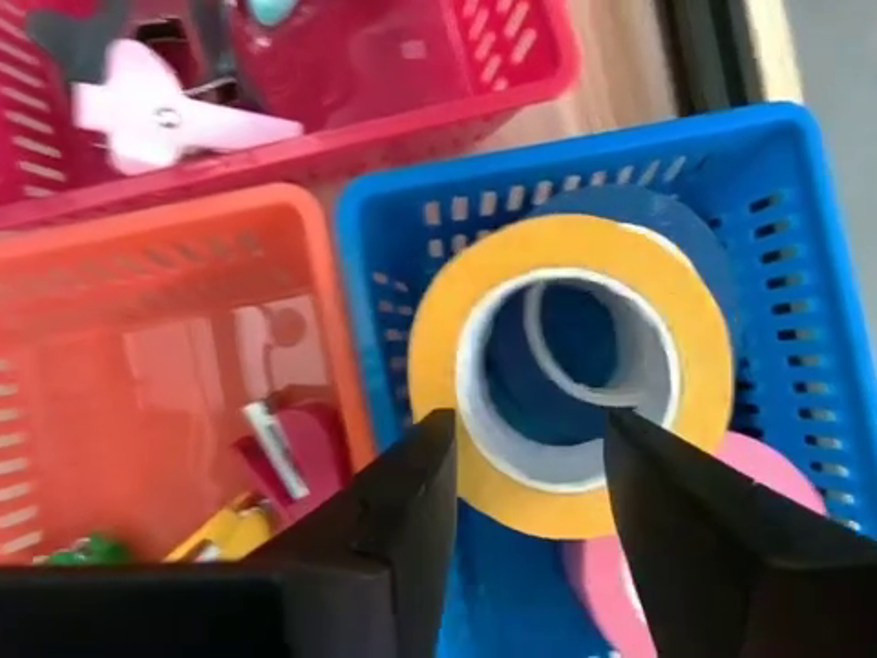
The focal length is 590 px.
In the camera image, which side of the blue plastic basket at pixel (764, 238) is the gripper on: left or right?
[a] right
[b] left
[b]
What's the sideways direction that gets the gripper in line with the pink roll at pixel (771, 465)?
[a] right
[b] left
[a]
To reach the pink roll at pixel (771, 465) in this image, which way should the blue plastic basket at pixel (764, 238) go vertically?
[a] up
[b] down
[b]
